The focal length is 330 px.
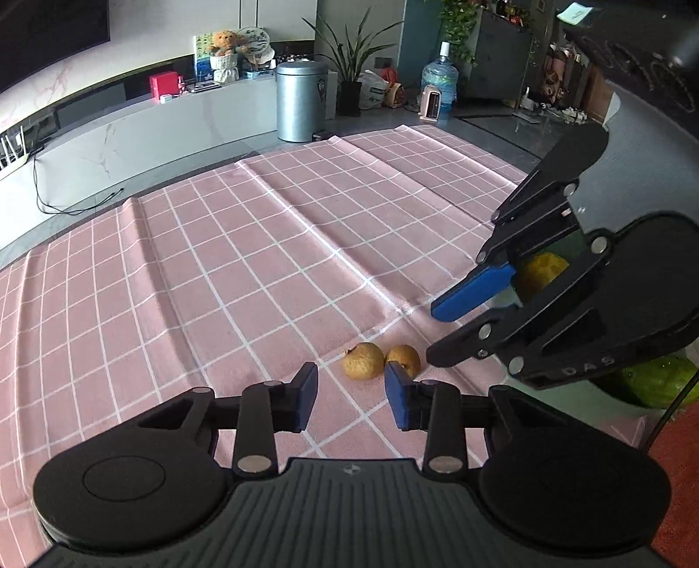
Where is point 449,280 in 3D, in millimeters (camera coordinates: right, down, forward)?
(91, -11, 295)

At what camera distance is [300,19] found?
1.38 m

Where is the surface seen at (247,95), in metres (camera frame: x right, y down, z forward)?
(-0.505, -0.959, 1.331)

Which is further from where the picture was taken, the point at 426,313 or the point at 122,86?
the point at 122,86

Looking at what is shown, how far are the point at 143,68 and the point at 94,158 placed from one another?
1.723 feet

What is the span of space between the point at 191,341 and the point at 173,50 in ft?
5.57

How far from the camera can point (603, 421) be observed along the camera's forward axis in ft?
0.46

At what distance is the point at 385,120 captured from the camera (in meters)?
1.82

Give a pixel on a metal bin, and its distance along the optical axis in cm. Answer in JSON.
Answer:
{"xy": [301, 101], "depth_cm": 131.9}

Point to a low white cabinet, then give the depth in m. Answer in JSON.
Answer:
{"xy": [153, 130], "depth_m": 1.138}

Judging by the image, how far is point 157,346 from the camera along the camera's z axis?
0.721 ft

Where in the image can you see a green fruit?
(655, 384)

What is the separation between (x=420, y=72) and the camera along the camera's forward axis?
7.192ft

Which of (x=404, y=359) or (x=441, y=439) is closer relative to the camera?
(x=441, y=439)

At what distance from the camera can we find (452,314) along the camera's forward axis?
18.0 centimetres

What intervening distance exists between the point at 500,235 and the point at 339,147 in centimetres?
40.1

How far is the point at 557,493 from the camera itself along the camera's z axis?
0.04 m

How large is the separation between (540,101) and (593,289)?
15.478 ft

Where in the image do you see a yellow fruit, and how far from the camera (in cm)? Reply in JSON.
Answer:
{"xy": [541, 271], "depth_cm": 23.2}

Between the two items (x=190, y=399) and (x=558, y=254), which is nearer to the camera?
(x=190, y=399)

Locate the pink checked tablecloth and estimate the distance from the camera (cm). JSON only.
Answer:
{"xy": [261, 262], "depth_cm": 29.3}

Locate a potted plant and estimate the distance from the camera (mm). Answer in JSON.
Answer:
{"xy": [349, 65], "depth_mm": 1628}

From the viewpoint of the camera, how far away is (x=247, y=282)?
0.902 feet
